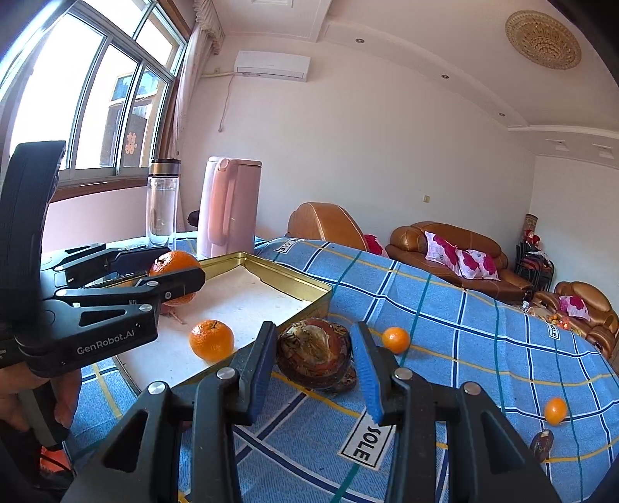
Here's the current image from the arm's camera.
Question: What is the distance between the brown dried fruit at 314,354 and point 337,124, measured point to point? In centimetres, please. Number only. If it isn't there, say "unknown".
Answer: 267.3

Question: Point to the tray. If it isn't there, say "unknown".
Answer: 309,288

